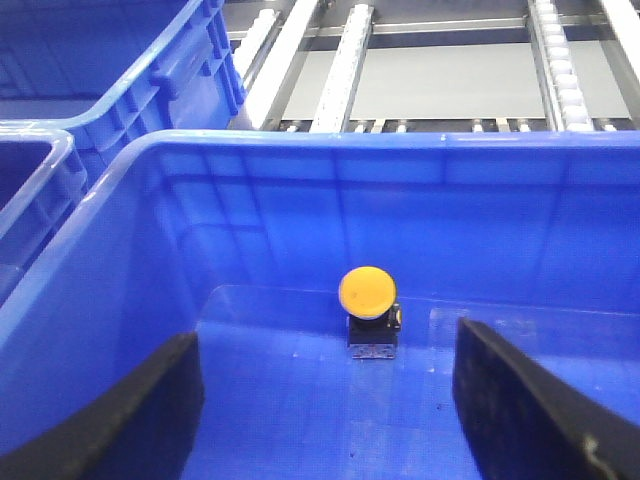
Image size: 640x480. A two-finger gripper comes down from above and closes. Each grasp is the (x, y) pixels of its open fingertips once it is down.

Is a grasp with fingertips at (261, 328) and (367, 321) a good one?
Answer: No

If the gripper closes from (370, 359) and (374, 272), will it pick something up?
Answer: No

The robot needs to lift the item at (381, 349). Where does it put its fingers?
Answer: [[328, 317], [411, 308]]

